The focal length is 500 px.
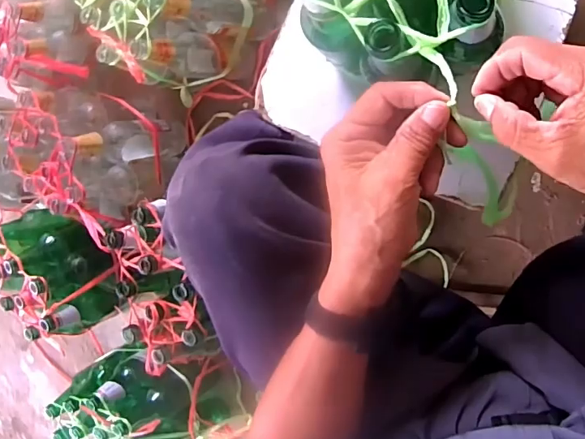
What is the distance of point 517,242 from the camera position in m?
0.761

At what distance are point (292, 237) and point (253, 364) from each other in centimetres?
12.7

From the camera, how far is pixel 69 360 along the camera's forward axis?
1.101 m

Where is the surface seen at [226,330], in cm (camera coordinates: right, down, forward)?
(-5.4, 9.1, 39.8)

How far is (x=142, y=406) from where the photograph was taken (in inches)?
33.05

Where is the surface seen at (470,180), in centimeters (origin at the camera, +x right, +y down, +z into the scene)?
(31.3, -6.2, 84.6)

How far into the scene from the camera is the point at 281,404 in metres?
0.368

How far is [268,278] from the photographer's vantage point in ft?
1.231

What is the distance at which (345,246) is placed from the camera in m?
0.319

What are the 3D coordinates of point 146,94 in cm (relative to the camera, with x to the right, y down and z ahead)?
(-29.1, -23.5, 93.6)

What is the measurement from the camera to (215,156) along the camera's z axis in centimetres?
37.2

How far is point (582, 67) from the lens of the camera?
22.8 centimetres

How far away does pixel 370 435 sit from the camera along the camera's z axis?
0.408m
